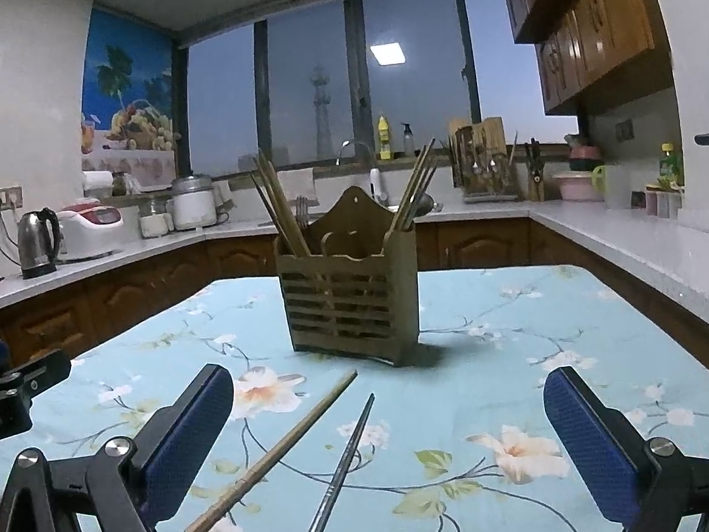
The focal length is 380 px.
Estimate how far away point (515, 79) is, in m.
1.874
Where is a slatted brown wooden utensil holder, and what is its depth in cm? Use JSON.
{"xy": [349, 296], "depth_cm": 38.5}
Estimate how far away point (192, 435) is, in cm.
7.8
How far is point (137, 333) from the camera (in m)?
0.497
